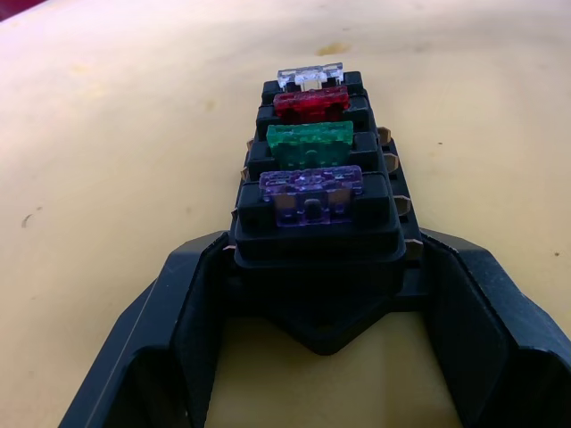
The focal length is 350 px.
Q: what is distance of point (436, 315) to the camera
[millimetres] Leave out the unit.
A: 79
Q: The fuse box @ (313, 223) or point (343, 91): which one is nearer the camera?
A: fuse box @ (313, 223)
Q: Tell me how far it is between point (343, 91) and the fuse box @ (313, 223). [millimetres] Leave out the unit.
A: 60
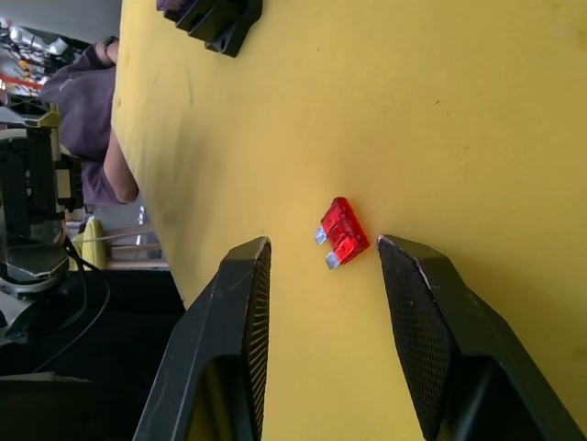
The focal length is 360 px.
Q: what is distance of the red fuse @ (344, 231) to the camera
[millimetres] Leave out the unit.
A: 118
Q: Point (172, 141) or point (551, 291): which one is nearer the camera?
A: point (551, 291)
Q: Tell me how far it is between the red fuse @ (344, 231) and point (250, 412). [millimetres] Leave out the unit.
A: 66
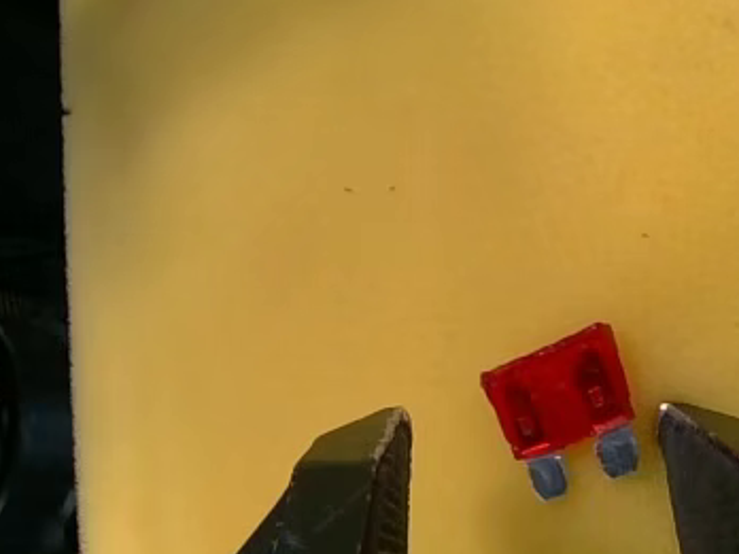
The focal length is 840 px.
Q: what is distance of point (693, 489) to the camera
[millimetres] Leave out the unit.
A: 88
Q: Point (555, 302) or point (111, 491): which one is nearer the camera?
A: point (555, 302)
Q: Tell me how far it is between point (557, 321) and the small red fuse @ (559, 397). [millimetres] Leave out the unit.
A: 13
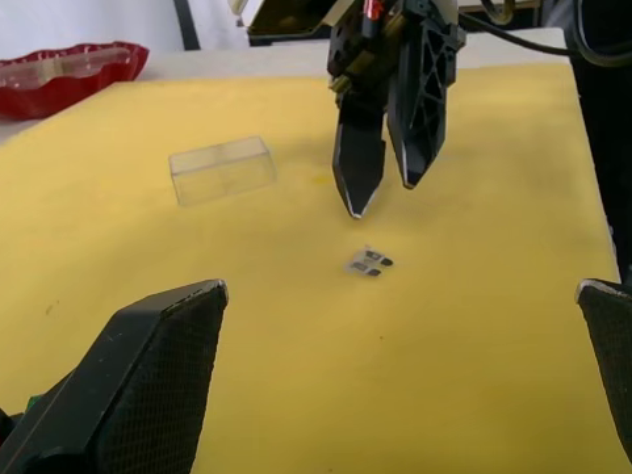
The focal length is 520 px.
Q: what is distance of point (549, 131) to the camera
[millimetres] Leave out the unit.
A: 359
Q: Point (296, 181) or point (24, 70): which one is nearer the camera?
A: point (296, 181)
Q: Tell me how far it is between point (376, 258) and point (549, 131). [millimetres] Leave out the unit.
A: 192
